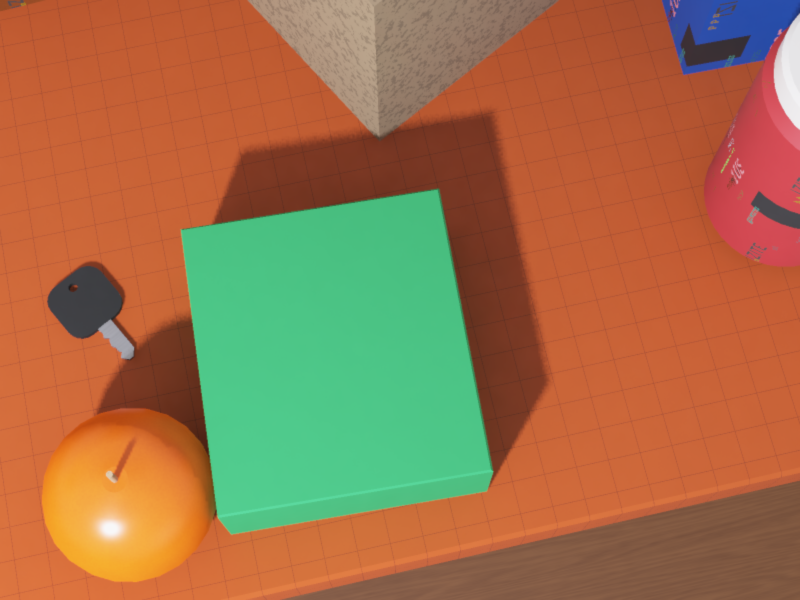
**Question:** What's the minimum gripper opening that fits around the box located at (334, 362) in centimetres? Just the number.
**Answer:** 10.7

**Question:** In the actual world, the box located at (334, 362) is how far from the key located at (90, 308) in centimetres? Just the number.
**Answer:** 12.1

